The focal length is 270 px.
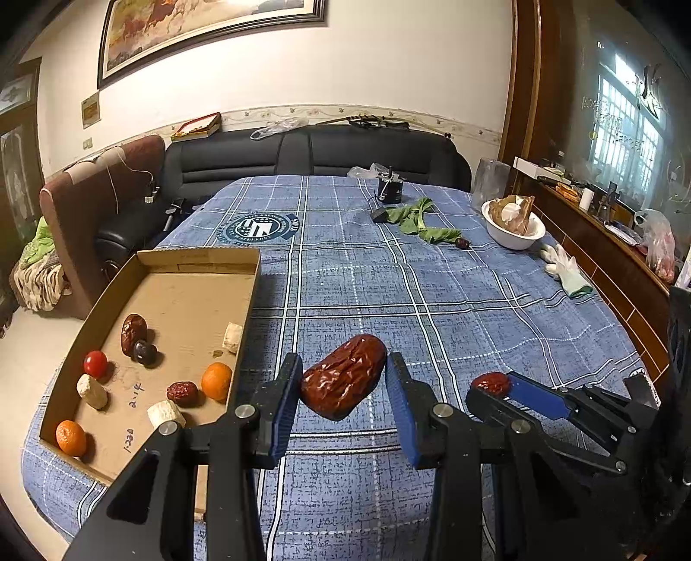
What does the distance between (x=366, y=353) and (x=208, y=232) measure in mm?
436

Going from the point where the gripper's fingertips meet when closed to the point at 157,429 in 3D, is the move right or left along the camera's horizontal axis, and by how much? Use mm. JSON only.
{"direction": "left", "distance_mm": 60}

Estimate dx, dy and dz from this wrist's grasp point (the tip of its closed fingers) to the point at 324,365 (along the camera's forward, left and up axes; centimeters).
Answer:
(-2.3, 0.8, 0.4)

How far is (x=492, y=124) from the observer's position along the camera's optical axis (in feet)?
4.13

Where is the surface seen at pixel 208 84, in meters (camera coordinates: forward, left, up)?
(1.149, 0.871, 1.321)

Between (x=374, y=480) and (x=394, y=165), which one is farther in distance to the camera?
(x=394, y=165)

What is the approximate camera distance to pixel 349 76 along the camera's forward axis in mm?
1173

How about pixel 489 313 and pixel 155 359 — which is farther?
pixel 489 313

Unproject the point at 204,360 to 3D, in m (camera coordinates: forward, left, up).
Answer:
(0.227, 0.137, -0.068)

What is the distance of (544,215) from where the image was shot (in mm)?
814

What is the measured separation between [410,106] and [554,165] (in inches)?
34.67

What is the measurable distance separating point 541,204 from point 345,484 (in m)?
1.18

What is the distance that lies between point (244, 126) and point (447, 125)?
1.25 meters

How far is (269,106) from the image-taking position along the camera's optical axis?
127.8cm

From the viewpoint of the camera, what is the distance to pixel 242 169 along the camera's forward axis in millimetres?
1266

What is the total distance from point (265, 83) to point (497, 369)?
1.75m

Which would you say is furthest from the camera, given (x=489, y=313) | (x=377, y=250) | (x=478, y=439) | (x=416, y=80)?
(x=416, y=80)

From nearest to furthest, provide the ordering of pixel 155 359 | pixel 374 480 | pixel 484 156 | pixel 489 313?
1. pixel 374 480
2. pixel 155 359
3. pixel 489 313
4. pixel 484 156

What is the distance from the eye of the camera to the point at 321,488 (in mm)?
153

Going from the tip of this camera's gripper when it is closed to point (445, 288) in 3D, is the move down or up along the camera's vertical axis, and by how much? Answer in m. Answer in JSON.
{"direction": "up", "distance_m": 0.037}

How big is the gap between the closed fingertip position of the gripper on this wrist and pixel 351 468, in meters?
0.11

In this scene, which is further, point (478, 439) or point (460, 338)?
point (460, 338)

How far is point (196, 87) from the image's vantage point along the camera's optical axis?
1.15m

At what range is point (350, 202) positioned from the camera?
1.871 feet

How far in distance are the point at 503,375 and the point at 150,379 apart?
30.1 centimetres

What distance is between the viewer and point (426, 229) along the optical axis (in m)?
0.46

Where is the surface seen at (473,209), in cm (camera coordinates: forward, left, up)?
(58.8, -32.2, 20.2)
